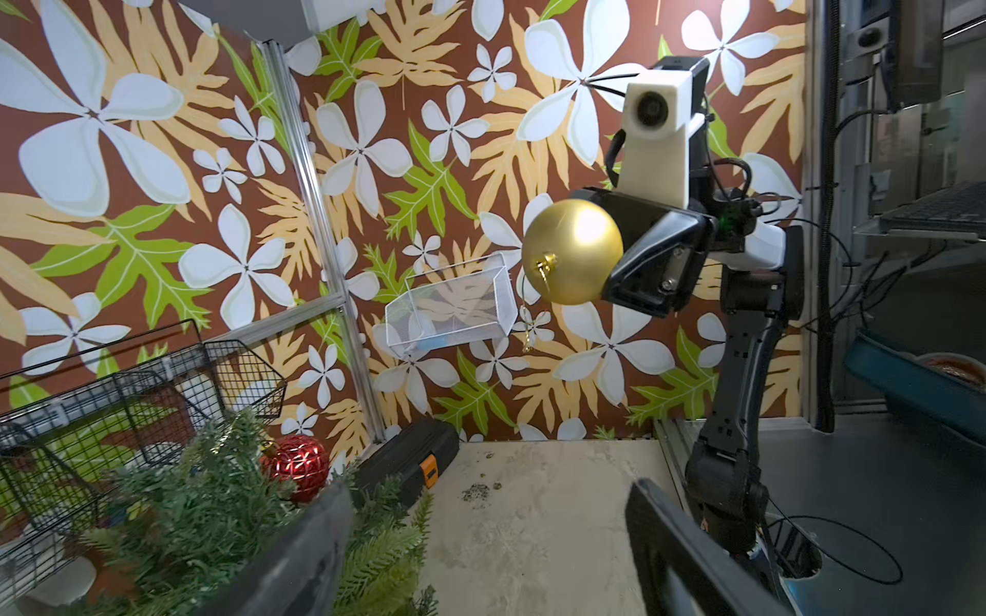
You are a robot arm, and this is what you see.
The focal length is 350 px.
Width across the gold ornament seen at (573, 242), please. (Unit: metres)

Close to 0.051 m.

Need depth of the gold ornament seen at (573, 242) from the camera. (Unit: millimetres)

Depth: 179 mm.

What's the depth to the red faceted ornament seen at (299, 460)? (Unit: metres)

I'd say 0.275 m.

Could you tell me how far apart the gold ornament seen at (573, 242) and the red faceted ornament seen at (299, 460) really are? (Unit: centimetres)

Just about 26.2 cm.

